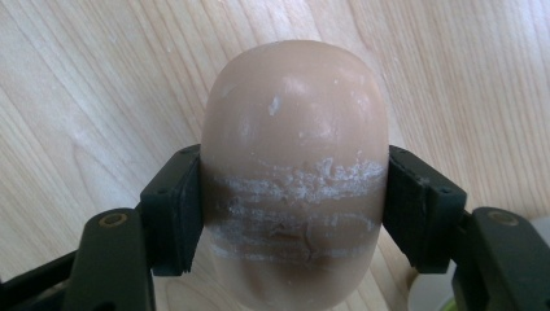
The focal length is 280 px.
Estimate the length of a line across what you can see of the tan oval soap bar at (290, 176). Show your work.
Real span ≈ 5.1 cm
Endpoints: (201, 176), (385, 176)
Apparent span = 385 - 201 = 184 px
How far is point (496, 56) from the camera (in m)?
0.121
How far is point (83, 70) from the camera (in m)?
0.110
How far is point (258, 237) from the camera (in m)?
0.075
